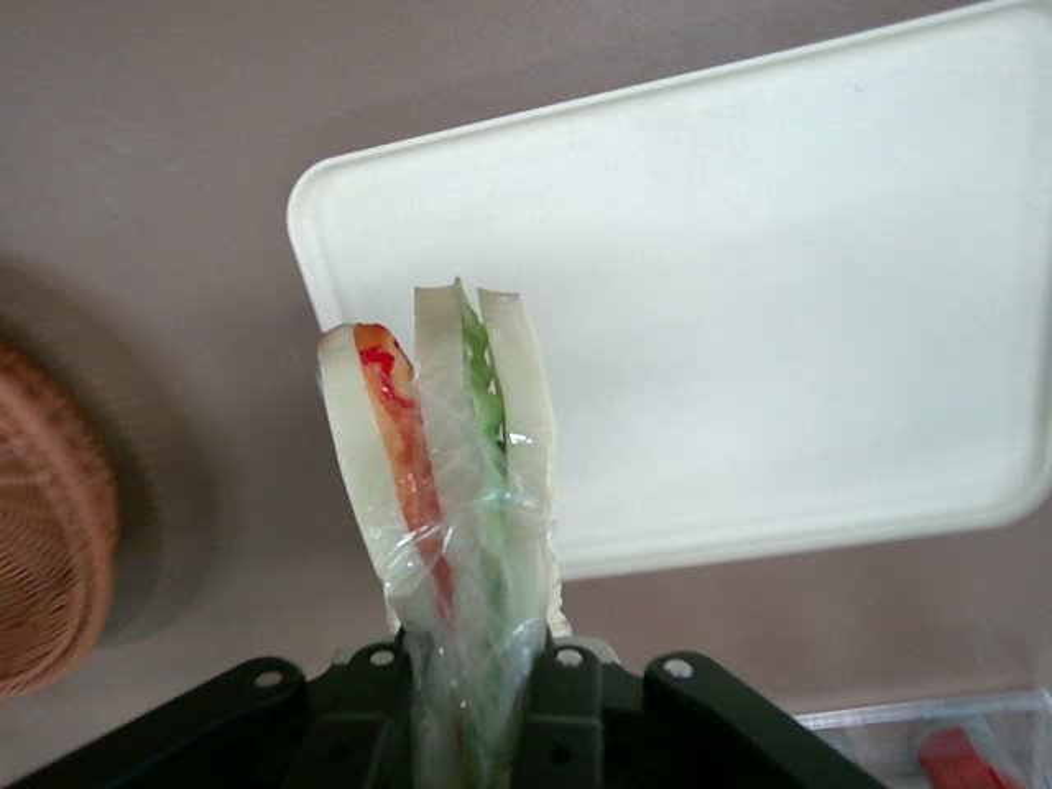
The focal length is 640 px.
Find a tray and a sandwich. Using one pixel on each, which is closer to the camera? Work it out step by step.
Tray: at (740, 329), depth ≈ 33.5 cm
Sandwich: at (446, 477), depth ≈ 13.3 cm
Compare the depths: 13.3 < 33.5
Closer: sandwich
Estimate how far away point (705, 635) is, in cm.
41.9
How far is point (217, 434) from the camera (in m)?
0.387
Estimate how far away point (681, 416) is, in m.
0.357
